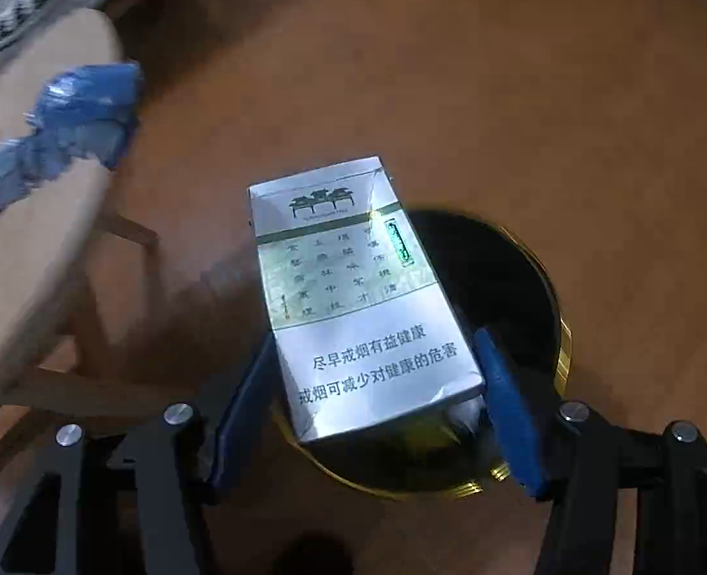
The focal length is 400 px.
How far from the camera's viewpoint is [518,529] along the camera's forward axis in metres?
0.423

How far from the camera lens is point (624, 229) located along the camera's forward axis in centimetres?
54.0

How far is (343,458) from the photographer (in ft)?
1.061

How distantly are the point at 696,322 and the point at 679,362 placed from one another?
7.9 cm

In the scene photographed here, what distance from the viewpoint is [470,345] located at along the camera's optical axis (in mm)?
115

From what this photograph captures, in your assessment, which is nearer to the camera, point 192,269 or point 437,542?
point 437,542

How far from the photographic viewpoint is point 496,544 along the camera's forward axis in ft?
1.385

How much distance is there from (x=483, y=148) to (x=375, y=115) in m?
0.223

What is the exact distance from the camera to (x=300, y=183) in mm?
156

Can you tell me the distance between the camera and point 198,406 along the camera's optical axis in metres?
0.087

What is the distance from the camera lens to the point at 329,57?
0.827 m

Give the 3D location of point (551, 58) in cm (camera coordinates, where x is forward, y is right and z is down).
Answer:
(71.2, 45.2, -51.3)

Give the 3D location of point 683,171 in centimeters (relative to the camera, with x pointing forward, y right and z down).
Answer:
(55.1, 64.4, -20.5)

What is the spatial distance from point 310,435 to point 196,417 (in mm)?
34

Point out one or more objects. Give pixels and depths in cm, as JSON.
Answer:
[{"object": "round bin", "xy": [531, 282], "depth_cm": 30.3}, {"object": "cigarette pack", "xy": [356, 294], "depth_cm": 12.8}]

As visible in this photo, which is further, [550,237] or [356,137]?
[356,137]

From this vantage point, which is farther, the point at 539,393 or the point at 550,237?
the point at 550,237

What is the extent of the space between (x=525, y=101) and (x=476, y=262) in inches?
20.24
